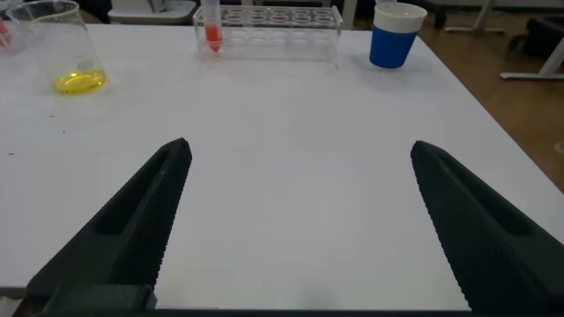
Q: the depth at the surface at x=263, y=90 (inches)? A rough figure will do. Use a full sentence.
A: Looking through the camera, the surface at x=263, y=90 is about 17 inches away.
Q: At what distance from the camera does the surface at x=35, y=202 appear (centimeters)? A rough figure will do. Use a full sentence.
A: The estimated depth of the surface at x=35, y=202 from the camera is 28 centimeters.
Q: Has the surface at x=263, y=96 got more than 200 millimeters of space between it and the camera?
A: yes
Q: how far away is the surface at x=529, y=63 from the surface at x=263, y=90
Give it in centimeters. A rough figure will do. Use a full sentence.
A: The surface at x=529, y=63 lies at a distance from the surface at x=263, y=90 of about 272 centimeters.
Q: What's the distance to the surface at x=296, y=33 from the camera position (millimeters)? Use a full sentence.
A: The distance between the lens and the surface at x=296, y=33 is 476 millimeters.
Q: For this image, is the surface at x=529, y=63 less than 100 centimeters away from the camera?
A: no
